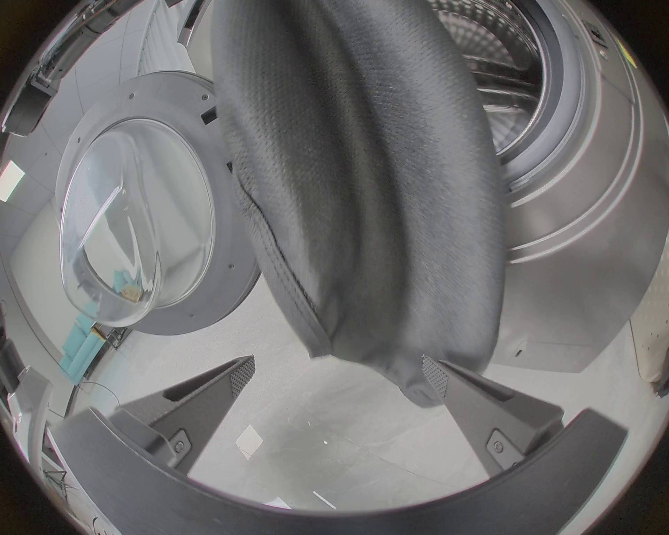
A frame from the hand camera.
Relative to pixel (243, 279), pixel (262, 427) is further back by 46 millimetres.
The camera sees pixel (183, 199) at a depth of 199 millimetres.
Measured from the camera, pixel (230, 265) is 260 millimetres away.
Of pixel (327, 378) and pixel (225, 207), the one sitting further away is pixel (327, 378).
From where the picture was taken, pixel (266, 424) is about 330 millimetres away.
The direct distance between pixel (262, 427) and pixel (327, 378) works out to 205 millimetres.
